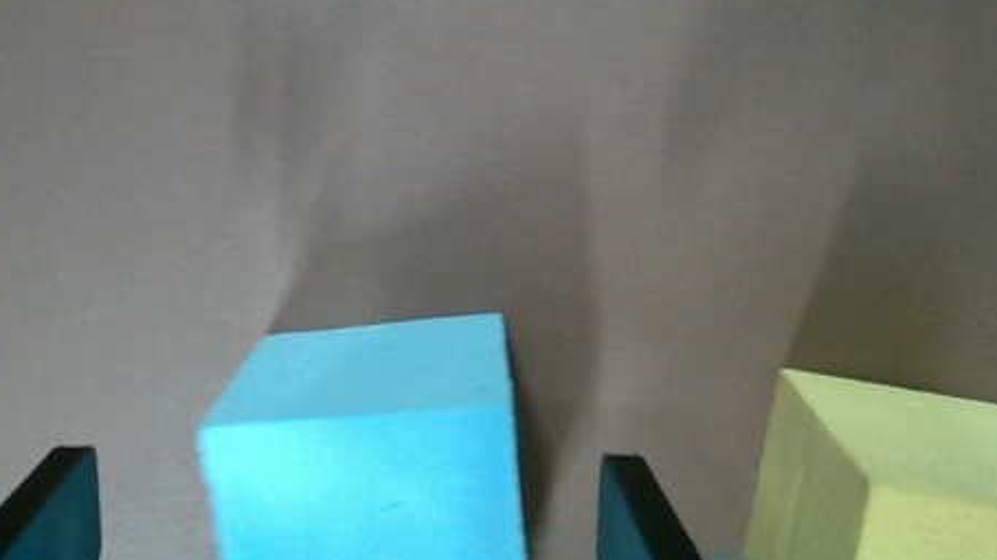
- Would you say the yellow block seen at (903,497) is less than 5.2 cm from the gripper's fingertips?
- nope
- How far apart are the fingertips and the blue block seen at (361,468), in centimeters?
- 1.5 cm
